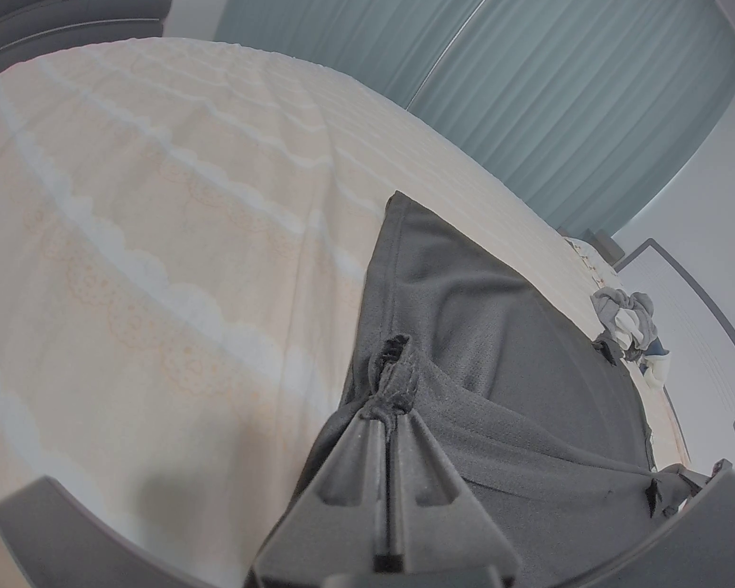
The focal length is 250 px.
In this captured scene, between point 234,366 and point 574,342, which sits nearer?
point 234,366

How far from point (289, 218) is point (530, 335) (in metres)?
0.216

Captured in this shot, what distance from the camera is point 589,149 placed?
1022 millimetres

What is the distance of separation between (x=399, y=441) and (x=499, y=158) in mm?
1700

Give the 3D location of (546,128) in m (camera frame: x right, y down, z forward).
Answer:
(1.057, -0.992, 1.060)

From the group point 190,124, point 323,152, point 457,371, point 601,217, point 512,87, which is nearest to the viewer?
point 457,371

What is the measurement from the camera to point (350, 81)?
760 mm

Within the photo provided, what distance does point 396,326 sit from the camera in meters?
0.123

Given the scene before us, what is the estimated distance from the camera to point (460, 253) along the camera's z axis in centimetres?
20.7

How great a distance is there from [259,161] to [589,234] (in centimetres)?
213.6

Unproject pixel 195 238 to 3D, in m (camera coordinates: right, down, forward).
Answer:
(-0.082, -0.026, 0.102)

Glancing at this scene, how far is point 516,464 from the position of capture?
10.1 cm

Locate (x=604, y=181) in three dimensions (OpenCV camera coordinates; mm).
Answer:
(1567, -739, 1102)

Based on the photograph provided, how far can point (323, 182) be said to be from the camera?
0.179 metres

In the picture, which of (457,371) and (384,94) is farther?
(384,94)

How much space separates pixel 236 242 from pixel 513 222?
57.9cm

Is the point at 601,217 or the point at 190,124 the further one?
the point at 601,217

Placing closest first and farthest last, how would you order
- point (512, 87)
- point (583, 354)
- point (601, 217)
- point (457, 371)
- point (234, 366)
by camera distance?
point (234, 366) → point (457, 371) → point (583, 354) → point (512, 87) → point (601, 217)

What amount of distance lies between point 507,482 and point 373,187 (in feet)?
0.807

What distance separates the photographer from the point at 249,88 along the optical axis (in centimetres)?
24.8

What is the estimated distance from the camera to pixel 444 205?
0.298 meters

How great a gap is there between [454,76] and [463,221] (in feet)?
4.657

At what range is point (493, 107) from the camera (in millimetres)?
1097
